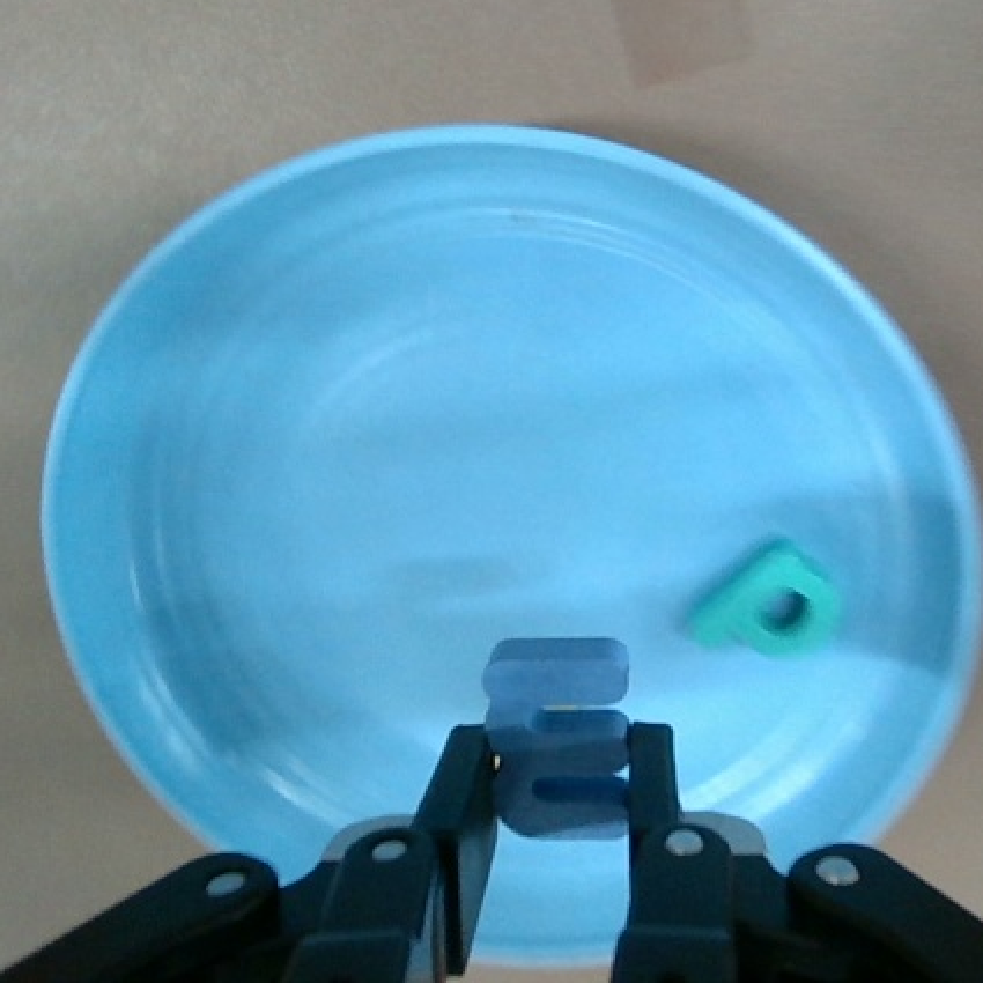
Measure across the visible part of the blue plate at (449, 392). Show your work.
True size ≈ 18.8 cm
Opposite edges: (44, 512), (973, 485)
Size in the image = √((973 - 44)² + (512 - 485)²) = 929 px
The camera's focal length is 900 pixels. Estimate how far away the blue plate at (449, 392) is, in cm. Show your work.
Distance = focal length · true size / size in the image = 900 · 18.8 / 929 = 18.2 cm
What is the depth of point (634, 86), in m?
0.18
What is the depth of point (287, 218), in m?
0.17
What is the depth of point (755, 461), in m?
0.20
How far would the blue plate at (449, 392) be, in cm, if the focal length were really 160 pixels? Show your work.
Distance = focal length · true size / size in the image = 160 · 18.8 / 929 = 3.2 cm
